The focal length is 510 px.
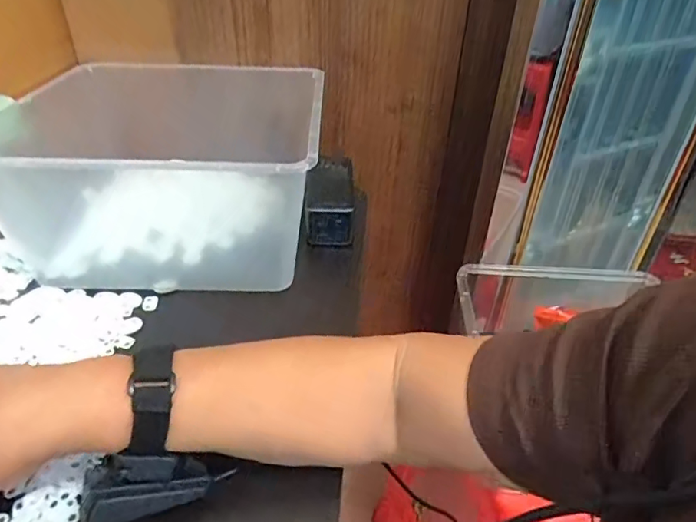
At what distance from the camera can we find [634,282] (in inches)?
32.05

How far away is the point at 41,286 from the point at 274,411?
12.20 inches

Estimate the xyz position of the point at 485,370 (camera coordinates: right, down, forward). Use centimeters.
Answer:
(7.8, 6.2, 28.5)

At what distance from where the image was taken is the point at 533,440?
0.251 metres

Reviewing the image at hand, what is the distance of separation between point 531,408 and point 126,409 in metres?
0.227

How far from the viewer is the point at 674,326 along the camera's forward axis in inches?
8.16

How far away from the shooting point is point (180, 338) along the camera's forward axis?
481 millimetres

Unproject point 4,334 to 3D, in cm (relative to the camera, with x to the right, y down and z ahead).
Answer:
(-29.4, 6.3, 43.4)

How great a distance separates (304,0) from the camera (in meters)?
0.612

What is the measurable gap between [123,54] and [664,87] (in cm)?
83.8

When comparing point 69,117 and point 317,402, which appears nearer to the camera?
point 317,402

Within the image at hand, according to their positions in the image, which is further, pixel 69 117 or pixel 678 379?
pixel 69 117

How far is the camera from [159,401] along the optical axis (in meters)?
0.298

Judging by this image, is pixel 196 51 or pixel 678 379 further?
pixel 196 51

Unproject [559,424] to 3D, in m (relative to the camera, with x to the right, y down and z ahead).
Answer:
(0.103, 0.079, 0.246)

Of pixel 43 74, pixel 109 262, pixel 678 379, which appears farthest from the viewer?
pixel 43 74

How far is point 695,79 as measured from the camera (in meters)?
0.808

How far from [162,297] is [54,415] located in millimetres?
212

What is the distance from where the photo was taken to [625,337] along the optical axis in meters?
0.229

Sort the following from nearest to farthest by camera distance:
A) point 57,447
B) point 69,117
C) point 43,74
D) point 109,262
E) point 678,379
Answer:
point 678,379, point 57,447, point 109,262, point 69,117, point 43,74

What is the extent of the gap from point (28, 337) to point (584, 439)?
43.6 cm

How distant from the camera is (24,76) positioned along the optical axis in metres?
0.807

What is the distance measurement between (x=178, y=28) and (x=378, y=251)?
0.471 m
